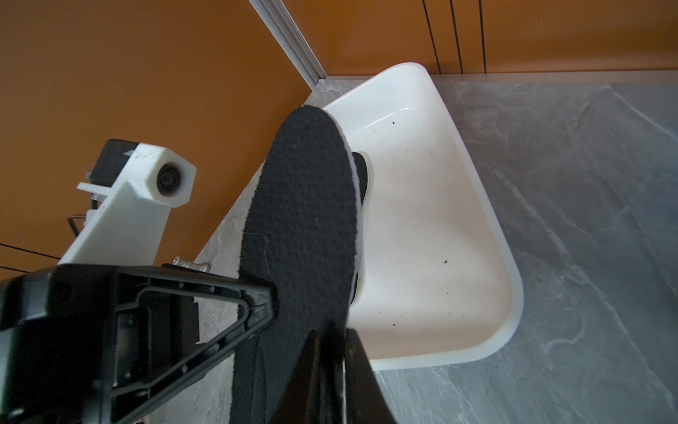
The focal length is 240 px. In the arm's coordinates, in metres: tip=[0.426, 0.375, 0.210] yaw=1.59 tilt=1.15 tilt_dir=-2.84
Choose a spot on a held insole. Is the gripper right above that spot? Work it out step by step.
Held insole: at (300, 220)
Where the gripper would land: (333, 342)
Error right in the image ≈ -0.009 m
Error up in the image ≈ 0.048 m
Image right, in the arm's axes = (cos(yaw), sin(yaw)) = (cos(1.59), sin(1.59)) = (-0.019, 1.000)
Image up, in the arm's axes = (-sin(yaw), cos(yaw)) = (-1.000, -0.019)
Move = error right * image right + error up * image up = -0.009 * (-0.019, 1.000) + 0.048 * (-1.000, -0.019) = (-0.048, -0.010) m
New position = tip + move = (0.426, 0.375) + (-0.048, -0.010) = (0.378, 0.365) m
Distance to move = sqrt((-0.048)^2 + (-0.010)^2) = 0.049 m
Lined up (within 0.02 m)? 0.049 >= 0.02, so no
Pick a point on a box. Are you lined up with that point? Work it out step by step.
Box: at (422, 227)
Where the gripper would land: (333, 342)
Error right in the image ≈ 0.016 m
Error up in the image ≈ 0.138 m
Image right, in the arm's axes = (cos(yaw), sin(yaw)) = (cos(1.59), sin(1.59)) = (-0.019, 1.000)
Image up, in the arm's axes = (-sin(yaw), cos(yaw)) = (-1.000, -0.019)
Move = error right * image right + error up * image up = 0.016 * (-0.019, 1.000) + 0.138 * (-1.000, -0.019) = (-0.138, 0.013) m
New position = tip + move = (0.426, 0.375) + (-0.138, 0.013) = (0.288, 0.388) m
Distance to move = sqrt((-0.138)^2 + 0.013^2) = 0.139 m
Lined up (within 0.02 m)? 0.139 >= 0.02, so no
